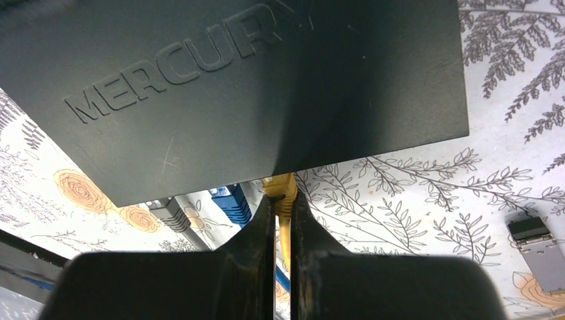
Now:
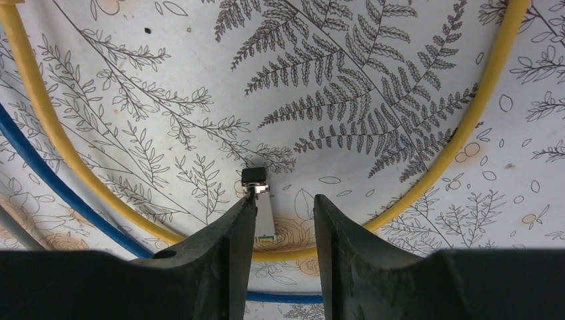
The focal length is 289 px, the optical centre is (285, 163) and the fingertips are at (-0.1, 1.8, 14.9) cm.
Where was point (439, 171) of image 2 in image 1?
out of view
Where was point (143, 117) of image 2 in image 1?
[399, 191]
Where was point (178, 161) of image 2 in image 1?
[438, 223]
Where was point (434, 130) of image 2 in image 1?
out of view
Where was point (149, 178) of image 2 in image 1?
[405, 243]
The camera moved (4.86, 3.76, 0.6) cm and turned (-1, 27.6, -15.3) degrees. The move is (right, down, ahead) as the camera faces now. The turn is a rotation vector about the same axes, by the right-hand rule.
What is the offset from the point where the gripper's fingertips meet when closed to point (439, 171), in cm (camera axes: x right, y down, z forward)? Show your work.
In image 1: out of view, so can't triangulate
Depth by eye ~ 15.5 cm
Right of the camera = (x - centre x) * depth / focal length = (439 - 285) * 15.5 / 289 = 8.3 cm
Down from the camera = (y - centre y) * depth / focal length = (171 - 163) * 15.5 / 289 = 0.4 cm
Offset = (right, down, depth) - fingertips = (8.3, 0.4, 15.5) - (-0.1, 1.8, 14.9) = (8.4, -1.4, 0.6) cm
Between the fingers? no
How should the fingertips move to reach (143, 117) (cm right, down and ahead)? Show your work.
In image 1: (399, 191)
Lens distortion: small
Without the rotation = (399, 191) rotated by (1, -27.6, 15.3) degrees = (246, 194)
Parallax in x = 246 - 143 = 103 px
Pixels from centre = 246 - 285 = -39 px
Depth = (focal length * move right - pixels from centre * move ahead) / parallax = (289 * 4.86 - (-39) * 0.6) / 103 = (1404.54 - (-23.4)) / 103 = 1427.94 / 103 = 13.9 cm
Right of the camera = (x - centre x) * depth / focal length = (143 - 285) * 13.9 / 289 = -6.8 cm
Down from the camera = (y - centre y) * depth / focal length = (117 - 163) * 13.9 / 289 = -2.2 cm
Offset = (right, down, depth) - fingertips = (-6.8, -2.2, 13.9) - (-0.1, 1.8, 14.9) = (-6.7, -4.0, -1.0) cm
Between the fingers? no
